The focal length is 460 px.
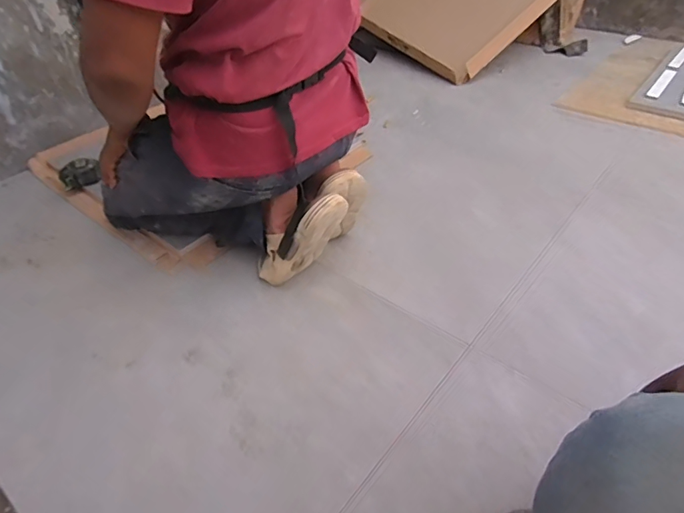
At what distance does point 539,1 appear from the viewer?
1.56 metres

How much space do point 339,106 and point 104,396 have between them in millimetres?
590

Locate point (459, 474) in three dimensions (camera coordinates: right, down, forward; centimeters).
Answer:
(15.2, 28.3, 59.2)

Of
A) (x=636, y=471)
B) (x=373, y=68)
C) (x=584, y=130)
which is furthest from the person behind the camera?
(x=373, y=68)

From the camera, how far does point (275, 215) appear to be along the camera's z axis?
0.80 m

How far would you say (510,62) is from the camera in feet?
5.21

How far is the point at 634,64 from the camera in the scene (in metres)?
1.56

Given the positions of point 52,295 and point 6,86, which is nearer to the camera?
point 52,295

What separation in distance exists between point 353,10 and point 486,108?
0.82 meters

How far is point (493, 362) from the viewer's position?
717mm

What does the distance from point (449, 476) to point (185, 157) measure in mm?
577

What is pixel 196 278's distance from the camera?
2.910 ft

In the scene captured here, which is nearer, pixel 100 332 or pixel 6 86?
pixel 100 332

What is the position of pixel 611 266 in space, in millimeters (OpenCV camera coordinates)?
(509, 20, 886)

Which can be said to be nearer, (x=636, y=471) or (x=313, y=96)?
(x=636, y=471)

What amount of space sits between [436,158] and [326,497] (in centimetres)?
88.7

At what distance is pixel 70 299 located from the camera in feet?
2.87

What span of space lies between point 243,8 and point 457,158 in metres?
0.77

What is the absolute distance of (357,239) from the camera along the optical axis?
937 mm

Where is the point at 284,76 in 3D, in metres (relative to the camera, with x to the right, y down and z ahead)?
(-0.079, -0.244, 0.638)

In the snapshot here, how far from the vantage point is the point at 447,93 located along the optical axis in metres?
1.48

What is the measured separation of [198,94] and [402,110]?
0.89 metres

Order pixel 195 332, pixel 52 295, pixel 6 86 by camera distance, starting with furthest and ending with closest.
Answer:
1. pixel 6 86
2. pixel 52 295
3. pixel 195 332
